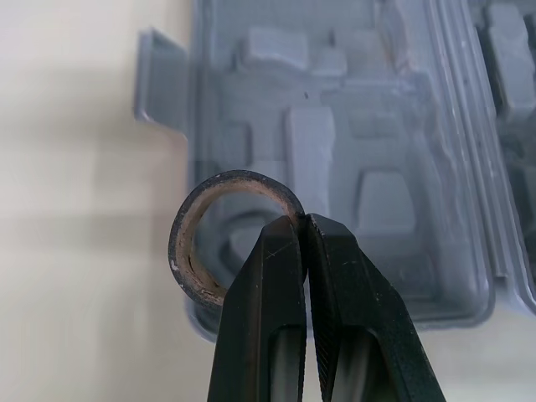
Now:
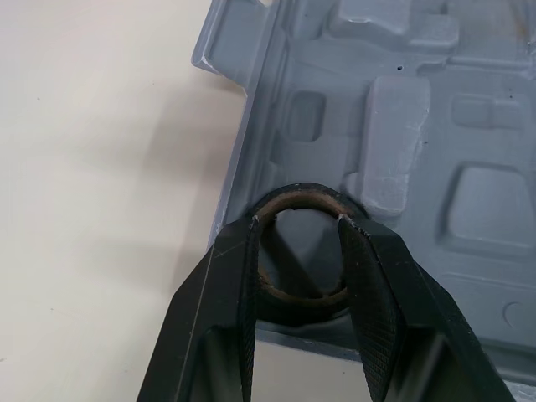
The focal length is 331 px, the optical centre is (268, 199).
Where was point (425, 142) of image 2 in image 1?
[334, 157]
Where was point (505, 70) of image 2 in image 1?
[382, 89]
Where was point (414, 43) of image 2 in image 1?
[315, 73]
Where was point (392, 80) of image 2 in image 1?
[302, 109]
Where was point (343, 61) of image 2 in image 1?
[260, 92]
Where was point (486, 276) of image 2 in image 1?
[387, 252]
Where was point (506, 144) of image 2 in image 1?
[389, 150]
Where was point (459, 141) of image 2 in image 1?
[358, 152]
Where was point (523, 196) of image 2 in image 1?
[404, 189]
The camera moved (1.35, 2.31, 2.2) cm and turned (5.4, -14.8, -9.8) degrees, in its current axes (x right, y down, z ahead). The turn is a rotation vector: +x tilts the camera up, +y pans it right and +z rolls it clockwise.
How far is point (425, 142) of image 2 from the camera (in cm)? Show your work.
Same point in image 1: (334, 157)
Lens distortion: small
Without the rotation = (334, 157) rotated by (-5.4, 14.8, 9.8) degrees = (433, 207)
Shift in y = 207 - 142 = 65 px
Pixels from centre = 207 - 199 = 8 px
Depth = (focal length * move down - pixels from centre * move ahead) / shift = (331 * 2.31 - 8 * 2.2) / 65 = (764.61 - 17.6) / 65 = 747.01 / 65 = 11.5 cm
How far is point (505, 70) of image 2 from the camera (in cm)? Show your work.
Same point in image 1: (382, 89)
Lens distortion: small
Without the rotation = (382, 89) rotated by (-5.4, 14.8, 9.8) degrees = (502, 141)
Shift in y = 141 - 70 = 71 px
Pixels from centre = 141 - 199 = -58 px
Depth = (focal length * move down - pixels from centre * move ahead) / shift = (331 * 2.31 - (-58) * 2.2) / 71 = (764.61 - (-127.6)) / 71 = 892.21 / 71 = 12.6 cm
